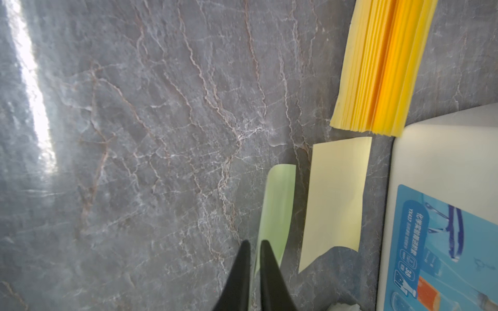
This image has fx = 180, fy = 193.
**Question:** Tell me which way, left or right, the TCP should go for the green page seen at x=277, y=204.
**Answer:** right

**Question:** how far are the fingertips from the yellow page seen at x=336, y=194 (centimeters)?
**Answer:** 9.8 centimetres

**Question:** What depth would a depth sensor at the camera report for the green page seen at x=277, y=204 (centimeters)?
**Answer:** 13.5 centimetres

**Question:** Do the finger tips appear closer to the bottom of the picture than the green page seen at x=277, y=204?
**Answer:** yes

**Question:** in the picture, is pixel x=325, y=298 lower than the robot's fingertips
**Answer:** yes

